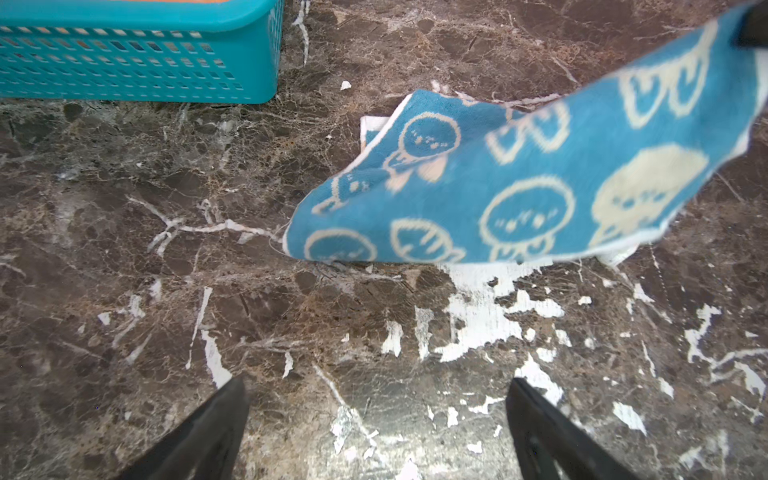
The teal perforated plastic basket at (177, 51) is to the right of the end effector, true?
No.
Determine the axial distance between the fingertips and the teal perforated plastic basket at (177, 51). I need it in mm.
About 137 mm.
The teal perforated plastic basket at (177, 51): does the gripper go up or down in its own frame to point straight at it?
Up.
